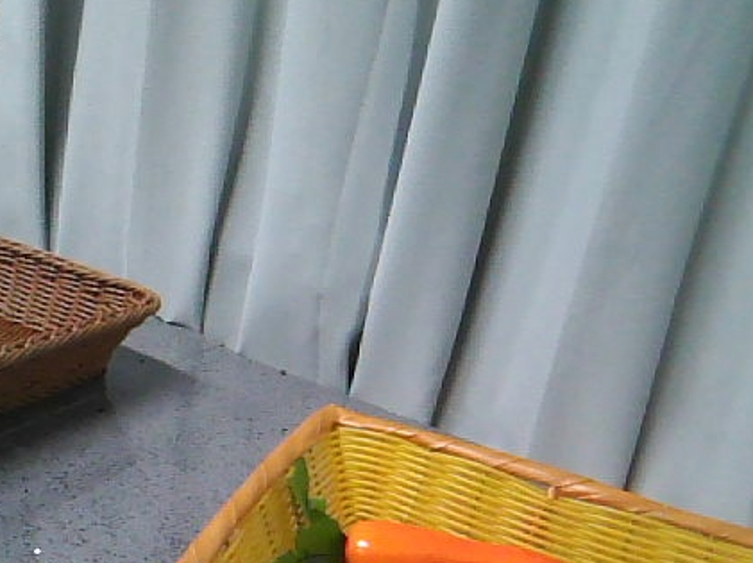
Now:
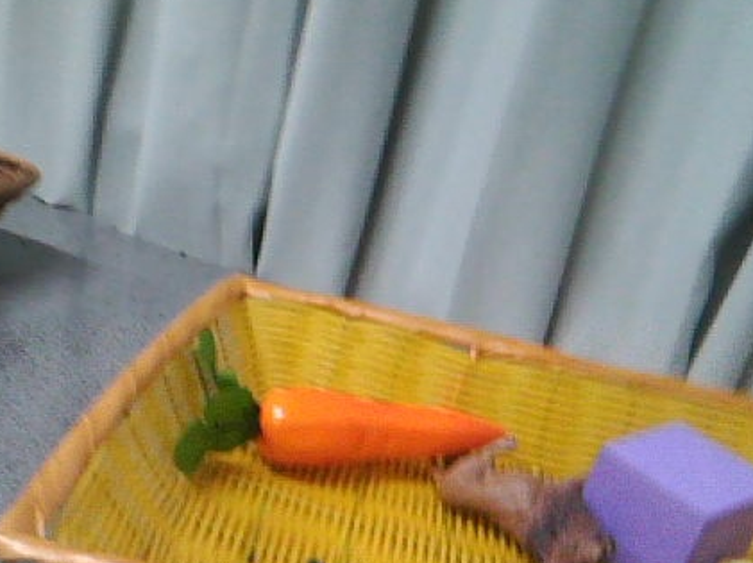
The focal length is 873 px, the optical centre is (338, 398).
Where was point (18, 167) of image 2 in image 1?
[142, 295]
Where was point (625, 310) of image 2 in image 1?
[706, 449]
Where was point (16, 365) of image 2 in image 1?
[132, 480]
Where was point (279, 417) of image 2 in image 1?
[364, 548]
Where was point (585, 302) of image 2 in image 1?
[667, 439]
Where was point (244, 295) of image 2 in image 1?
[336, 425]
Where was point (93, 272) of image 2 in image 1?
[202, 390]
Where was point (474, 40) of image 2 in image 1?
[564, 194]
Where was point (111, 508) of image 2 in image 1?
out of view
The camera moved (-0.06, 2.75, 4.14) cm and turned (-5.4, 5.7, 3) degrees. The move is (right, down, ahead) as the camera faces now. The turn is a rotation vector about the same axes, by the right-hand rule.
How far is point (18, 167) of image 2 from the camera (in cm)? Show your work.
Same point in image 1: (142, 295)
Lens distortion: small
Corrected for the turn = (142, 295) rotated by (5.4, -5.7, -3) degrees = (37, 219)
Parallax in y = 219 − 167 = 52 px
Pixels from centre = 219 − 398 = -179 px
Depth = (focal length × move down − pixels from centre × move ahead) ÷ parallax = (873 × 2.75 − (-179) × 4.14) ÷ 52 = (2400.75 − (-741.06)) ÷ 52 = 3141.81 ÷ 52 = 60.4 cm
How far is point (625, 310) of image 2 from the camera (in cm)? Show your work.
Same point in image 1: (706, 449)
Lens distortion: small
Corrected for the turn = (706, 449) rotated by (5.4, -5.7, -3) degrees = (607, 350)
Parallax in y = 350 − 310 = 40 px
Pixels from centre = 350 − 398 = -48 px
Depth = (focal length × move down − pixels from centre × move ahead) ÷ parallax = (873 × 2.75 − (-48) × 4.14) ÷ 40 = (2400.75 − (-198.72)) ÷ 40 = 2599.47 ÷ 40 = 65.0 cm
